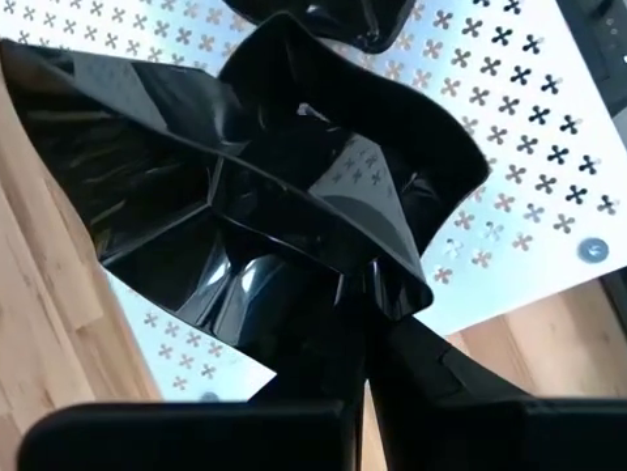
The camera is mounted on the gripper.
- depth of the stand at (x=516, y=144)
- about 0.152 m
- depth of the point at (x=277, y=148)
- about 0.105 m
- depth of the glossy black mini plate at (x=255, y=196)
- about 0.096 m
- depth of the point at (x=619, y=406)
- about 0.034 m
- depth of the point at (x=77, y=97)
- about 0.091 m
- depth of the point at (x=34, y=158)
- about 0.369 m
